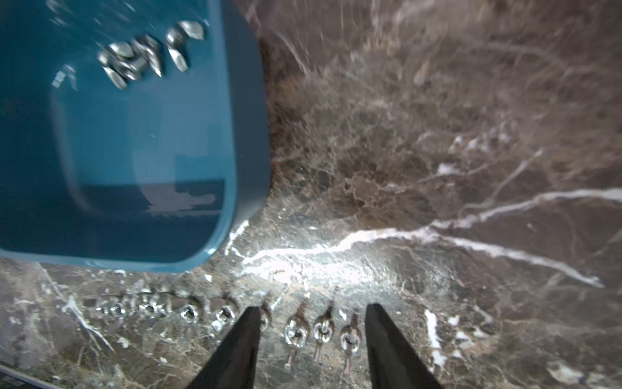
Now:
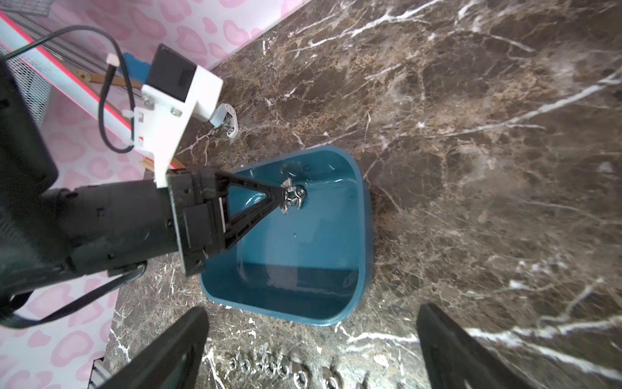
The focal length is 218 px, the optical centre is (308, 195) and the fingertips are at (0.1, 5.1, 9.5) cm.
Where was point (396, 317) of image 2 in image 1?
[300, 227]
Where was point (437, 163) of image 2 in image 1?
out of view
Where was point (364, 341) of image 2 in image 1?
[262, 260]
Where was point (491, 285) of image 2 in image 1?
[417, 174]
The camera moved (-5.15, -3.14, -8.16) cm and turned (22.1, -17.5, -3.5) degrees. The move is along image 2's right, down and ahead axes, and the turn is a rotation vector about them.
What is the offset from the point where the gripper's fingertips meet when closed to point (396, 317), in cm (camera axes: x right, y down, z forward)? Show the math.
In image 1: (300, 227)
Lens distortion: small
With the camera's turn undone = (300, 227) rotated by (-22.1, 17.5, 3.5) degrees = (368, 329)
Shift in x = 368 − 396 = -28 px
Pixels from centre = 368 − 308 = 60 px
Depth = (focal length × move right − pixels from centre × move ahead) / shift = (218 × (-5.15) − 60 × (-8.16)) / (-28) = (-1122.7 − (-489.6)) / (-28) = -633.1 / (-28) = 22.6 cm
Right of the camera ≈ 9.1 cm
Down from the camera ≈ 11.8 cm
From the fingertips = (right, down, depth) − fingertips = (9.1, 11.8, 22.6) − (0.1, 5.1, 9.5) = (9.0, 6.7, 13.1) cm
Between the fingers? no
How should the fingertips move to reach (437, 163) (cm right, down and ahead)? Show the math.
In image 1: out of view, so can't triangulate
Depth by eye ≈ 23.0 cm
Right of the camera ≈ 13.7 cm
Down from the camera ≈ -3.1 cm
From the fingertips = (right, down, depth) − fingertips = (13.7, -3.1, 23.0) − (0.1, 5.1, 9.5) = (13.6, -8.2, 13.5) cm
Between the fingers? no
